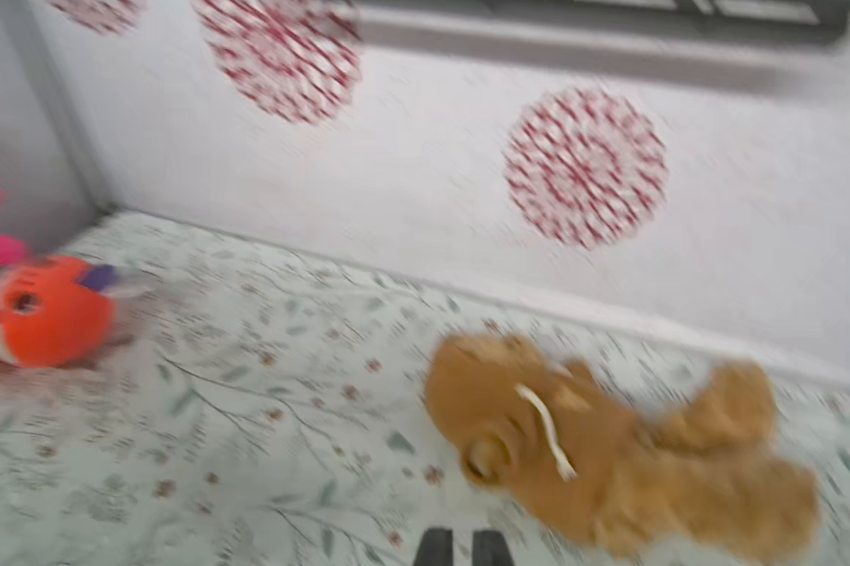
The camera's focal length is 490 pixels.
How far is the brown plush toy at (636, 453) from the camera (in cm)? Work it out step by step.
Physical size ≈ 26.9 cm
Opposite edges: (440, 429), (813, 475)
Size in pixels = √((813 − 440)² + (475 − 429)²) = 376 px
Distance = focal length × physical size ÷ size in pixels = 490 × 26.9 ÷ 376 = 35.1 cm
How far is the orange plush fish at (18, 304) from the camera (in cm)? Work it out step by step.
Physical size ≈ 9.6 cm
Opposite edges: (10, 268), (34, 366)
Size in pixels = √((34 − 10)² + (366 − 268)²) = 101 px
Distance = focal length × physical size ÷ size in pixels = 490 × 9.6 ÷ 101 = 46.6 cm
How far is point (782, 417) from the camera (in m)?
0.50
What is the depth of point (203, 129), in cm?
66.4
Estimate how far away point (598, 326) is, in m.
0.60
